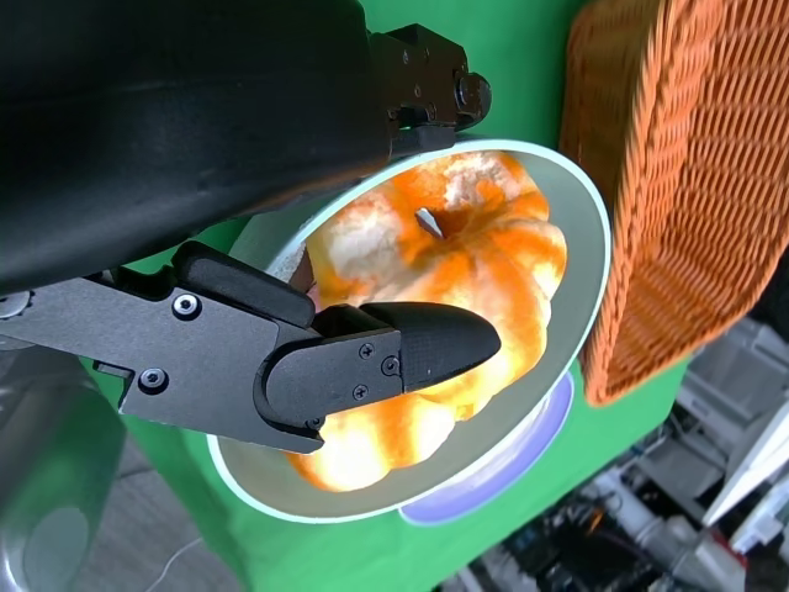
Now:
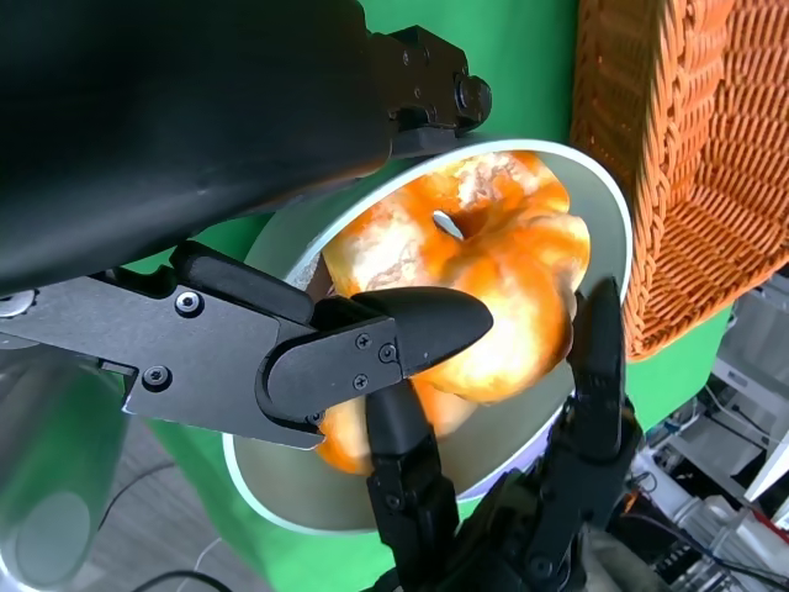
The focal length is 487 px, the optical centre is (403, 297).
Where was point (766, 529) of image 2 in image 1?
[723, 551]
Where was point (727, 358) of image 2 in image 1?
[692, 386]
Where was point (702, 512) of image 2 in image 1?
[663, 532]
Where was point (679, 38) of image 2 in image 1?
[642, 155]
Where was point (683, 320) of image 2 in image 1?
[643, 370]
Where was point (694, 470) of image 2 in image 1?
[659, 490]
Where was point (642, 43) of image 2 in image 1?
[613, 149]
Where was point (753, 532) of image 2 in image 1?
[711, 553]
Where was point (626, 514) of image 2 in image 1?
[591, 533]
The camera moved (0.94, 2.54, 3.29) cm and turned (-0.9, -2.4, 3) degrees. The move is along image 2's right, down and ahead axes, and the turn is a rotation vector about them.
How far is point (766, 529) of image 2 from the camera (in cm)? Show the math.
Match in image 1: (723, 551)
Lens distortion: small
Without the rotation = (723, 551) rotated by (0.9, 2.4, -3) degrees = (763, 531)
Parallax in x = 763 − 766 = -3 px, too small to triangulate
Depth ≈ 216.5 cm
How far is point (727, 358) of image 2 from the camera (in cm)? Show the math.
Match in image 1: (692, 386)
Lens distortion: small
Without the rotation = (692, 386) rotated by (0.9, 2.4, -3) degrees = (724, 364)
Parallax in y = 364 − 358 = 6 px, too small to triangulate
Depth ≈ 120.3 cm
